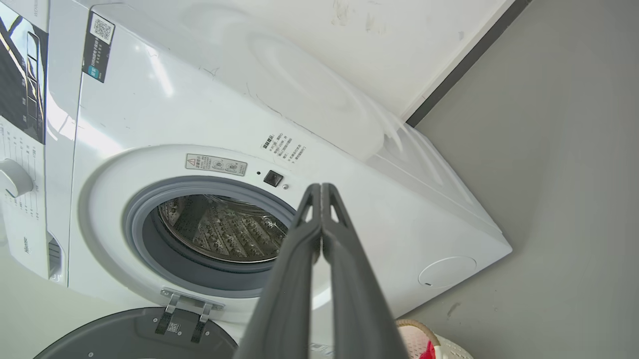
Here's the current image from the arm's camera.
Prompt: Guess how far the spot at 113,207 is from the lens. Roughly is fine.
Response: 15 inches.

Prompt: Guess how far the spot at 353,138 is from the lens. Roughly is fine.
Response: 15 inches.

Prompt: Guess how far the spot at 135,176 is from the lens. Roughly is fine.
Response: 14 inches.

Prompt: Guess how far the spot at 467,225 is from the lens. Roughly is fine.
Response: 16 inches.

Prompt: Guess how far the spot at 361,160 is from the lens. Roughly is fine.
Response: 13 inches.

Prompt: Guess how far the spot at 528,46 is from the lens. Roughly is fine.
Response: 26 inches.

